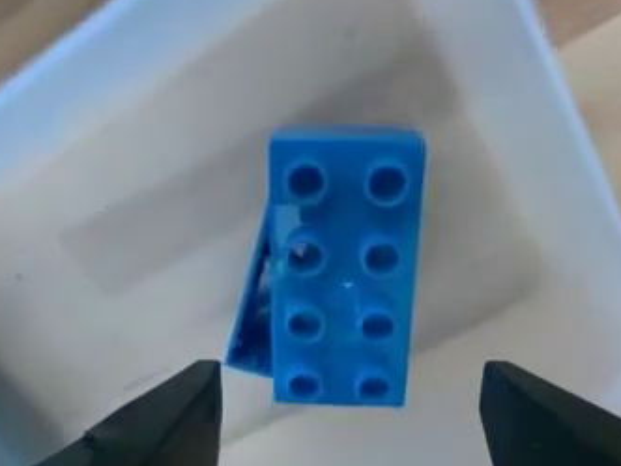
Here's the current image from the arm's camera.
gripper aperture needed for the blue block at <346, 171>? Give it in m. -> 0.03 m
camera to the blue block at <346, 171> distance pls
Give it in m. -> 0.12 m
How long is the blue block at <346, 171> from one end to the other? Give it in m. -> 0.06 m
